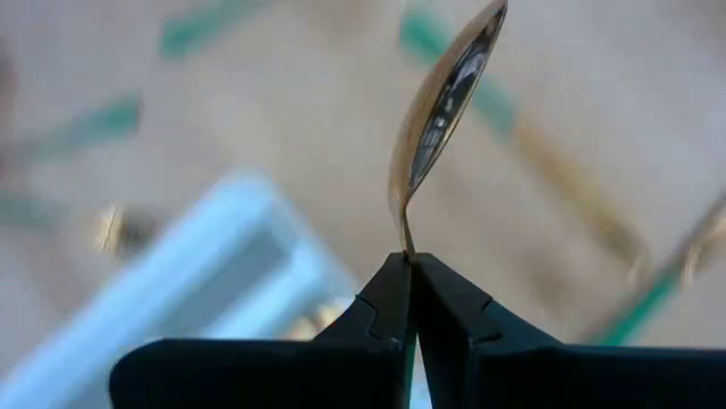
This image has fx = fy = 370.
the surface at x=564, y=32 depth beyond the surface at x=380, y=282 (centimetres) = 16.2
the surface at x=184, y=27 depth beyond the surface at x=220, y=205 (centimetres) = 5.1
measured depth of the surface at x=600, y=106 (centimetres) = 24.1
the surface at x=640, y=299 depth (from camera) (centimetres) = 23.4
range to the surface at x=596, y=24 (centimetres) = 24.3
